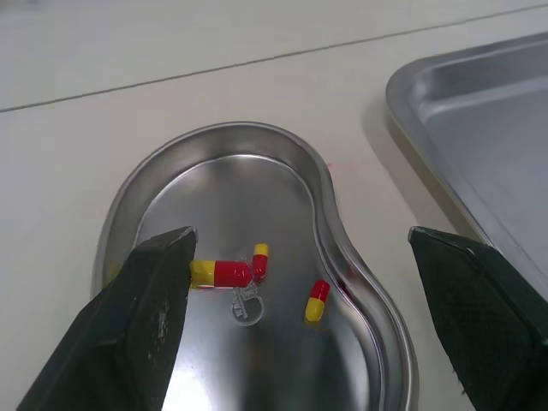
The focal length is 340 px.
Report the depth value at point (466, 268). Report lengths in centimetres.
7.3 centimetres.

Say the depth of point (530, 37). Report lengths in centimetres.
22.5 centimetres.

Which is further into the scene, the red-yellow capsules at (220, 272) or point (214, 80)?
Point (214, 80).

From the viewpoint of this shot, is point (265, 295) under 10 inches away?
Yes.

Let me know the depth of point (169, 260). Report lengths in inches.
3.1 inches.

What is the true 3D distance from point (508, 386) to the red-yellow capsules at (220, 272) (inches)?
2.7 inches.

